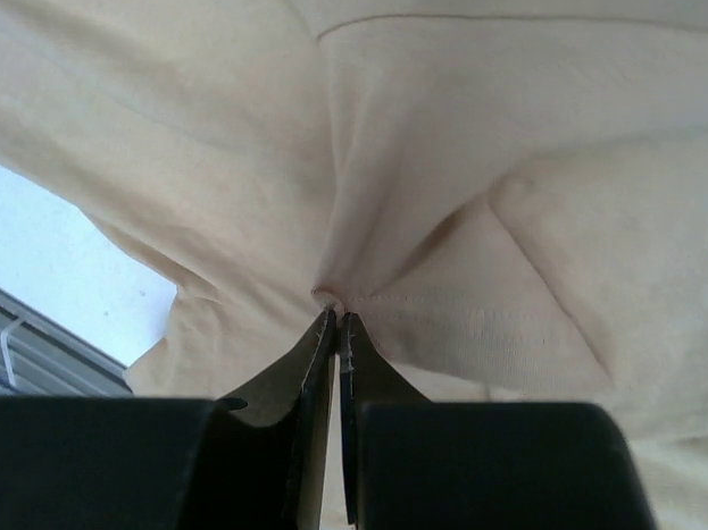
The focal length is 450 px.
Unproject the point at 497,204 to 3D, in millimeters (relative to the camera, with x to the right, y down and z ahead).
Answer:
(45, -19, 139)

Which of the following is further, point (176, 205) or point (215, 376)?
point (215, 376)

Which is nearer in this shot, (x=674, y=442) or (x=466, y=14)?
(x=466, y=14)

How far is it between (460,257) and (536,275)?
2.5cm

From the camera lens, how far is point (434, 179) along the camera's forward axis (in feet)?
0.453

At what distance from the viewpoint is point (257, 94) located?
0.489 ft

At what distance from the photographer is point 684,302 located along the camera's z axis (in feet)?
0.429

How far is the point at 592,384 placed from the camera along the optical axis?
151mm

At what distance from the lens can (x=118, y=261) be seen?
0.710ft

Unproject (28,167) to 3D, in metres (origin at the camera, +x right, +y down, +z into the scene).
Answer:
(-0.144, -0.043, 0.197)

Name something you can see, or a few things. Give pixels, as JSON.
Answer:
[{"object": "tan cloth", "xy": [338, 316]}]

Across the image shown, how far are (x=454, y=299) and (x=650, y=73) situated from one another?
0.085 meters

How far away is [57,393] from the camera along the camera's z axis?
317mm

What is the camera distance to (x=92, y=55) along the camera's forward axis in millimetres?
160

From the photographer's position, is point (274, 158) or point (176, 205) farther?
point (176, 205)

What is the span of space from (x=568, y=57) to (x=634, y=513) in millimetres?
115

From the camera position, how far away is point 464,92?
0.125 meters

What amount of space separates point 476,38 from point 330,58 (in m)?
0.042
